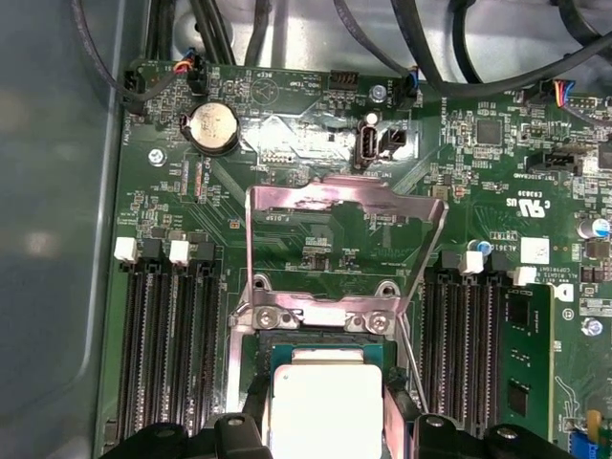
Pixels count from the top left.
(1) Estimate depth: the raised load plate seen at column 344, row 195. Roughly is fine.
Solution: Its depth is about 17 cm.
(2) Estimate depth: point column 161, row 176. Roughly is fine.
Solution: Its depth is about 16 cm.
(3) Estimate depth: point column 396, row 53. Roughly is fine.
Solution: Its depth is about 19 cm.
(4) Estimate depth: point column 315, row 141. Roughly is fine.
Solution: Its depth is about 17 cm.
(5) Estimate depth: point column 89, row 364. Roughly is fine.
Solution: Its depth is about 15 cm.
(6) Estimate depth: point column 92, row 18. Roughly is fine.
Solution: Its depth is about 14 cm.
